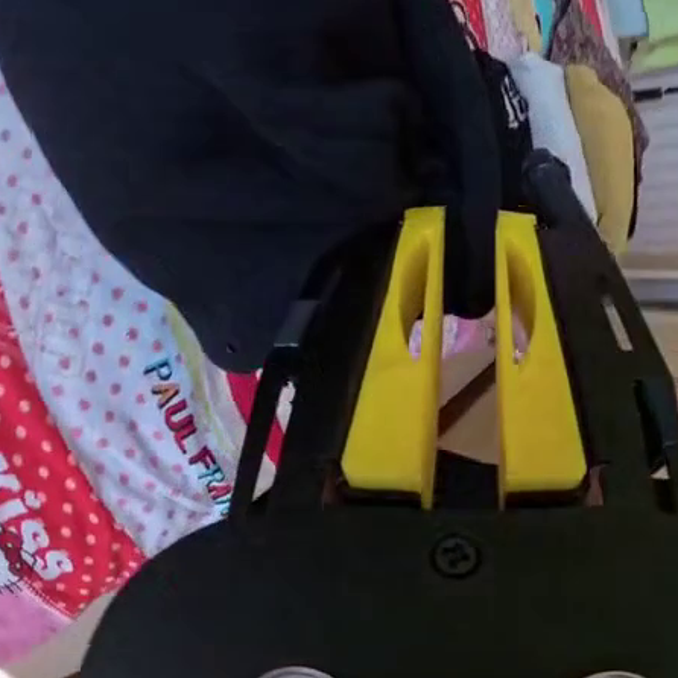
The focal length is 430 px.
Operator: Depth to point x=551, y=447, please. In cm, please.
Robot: 6.6
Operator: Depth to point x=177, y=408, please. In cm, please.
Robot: 29.0
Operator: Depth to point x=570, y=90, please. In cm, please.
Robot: 39.7
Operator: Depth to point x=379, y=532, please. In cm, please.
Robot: 5.9
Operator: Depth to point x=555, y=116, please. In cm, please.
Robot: 40.5
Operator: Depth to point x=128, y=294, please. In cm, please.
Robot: 26.5
